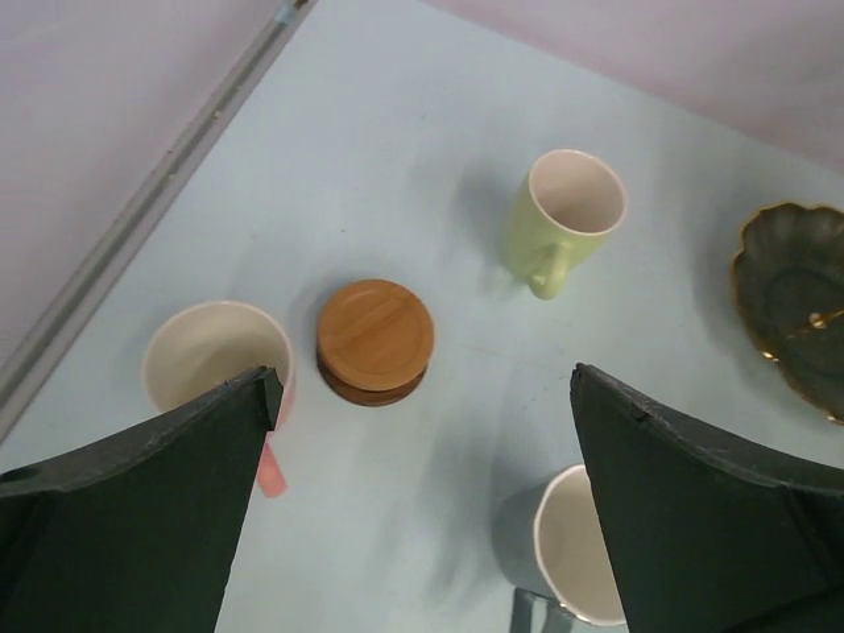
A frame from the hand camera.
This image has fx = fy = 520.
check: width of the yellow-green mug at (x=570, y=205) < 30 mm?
no
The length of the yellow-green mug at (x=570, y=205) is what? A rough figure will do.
116 mm
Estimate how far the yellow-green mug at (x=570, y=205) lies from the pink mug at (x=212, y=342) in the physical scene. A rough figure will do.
305 mm
